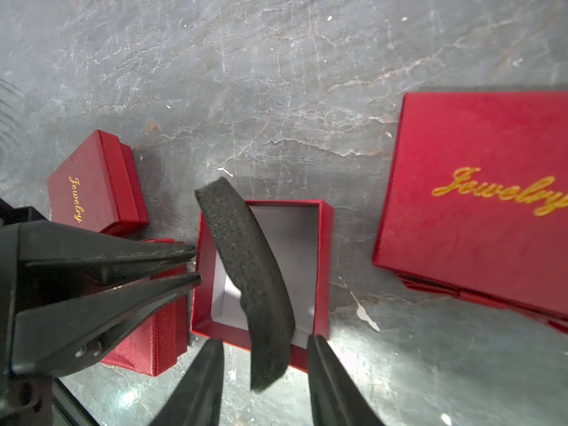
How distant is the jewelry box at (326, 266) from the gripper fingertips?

59mm

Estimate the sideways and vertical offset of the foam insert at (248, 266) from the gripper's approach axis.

7mm left; 29mm up

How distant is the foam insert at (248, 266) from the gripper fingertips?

32mm

